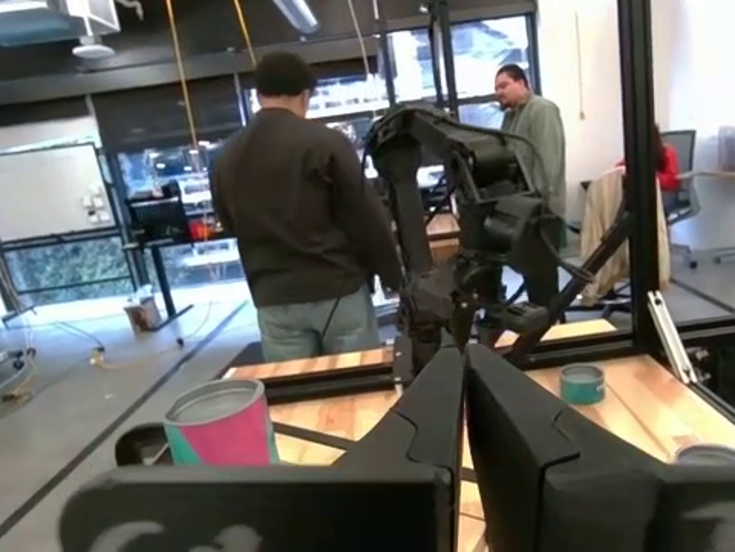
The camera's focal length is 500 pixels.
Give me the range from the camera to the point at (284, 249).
Roughly 1341 millimeters.
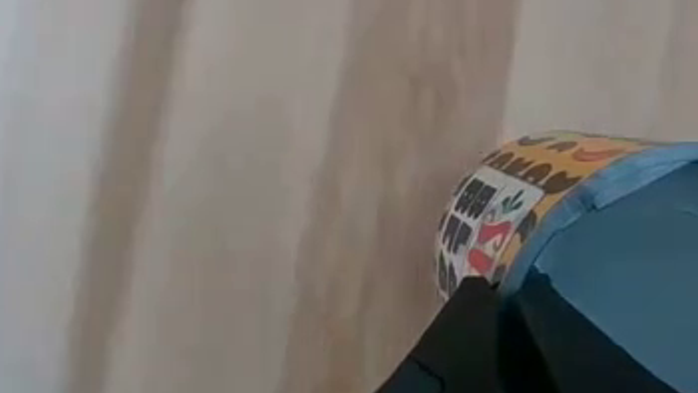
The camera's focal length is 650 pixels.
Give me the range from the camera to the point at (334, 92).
Roughly 159 millimeters.
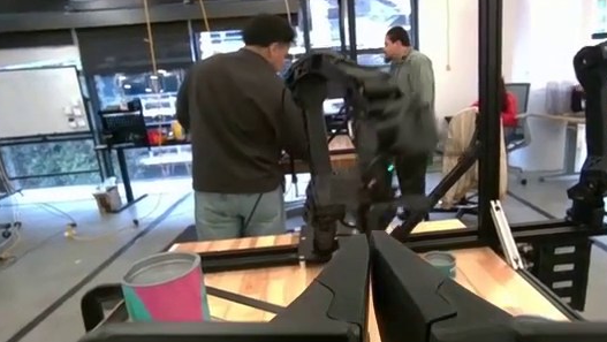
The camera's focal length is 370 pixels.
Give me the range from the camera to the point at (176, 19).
Roughly 4505 millimeters.
